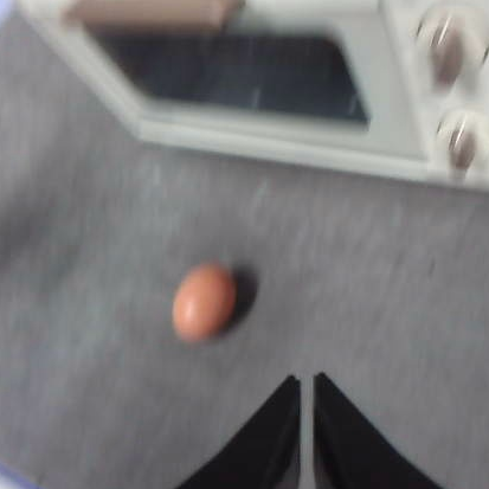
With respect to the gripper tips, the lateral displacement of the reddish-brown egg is 7 centimeters left.
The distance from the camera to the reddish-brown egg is 38 centimeters.
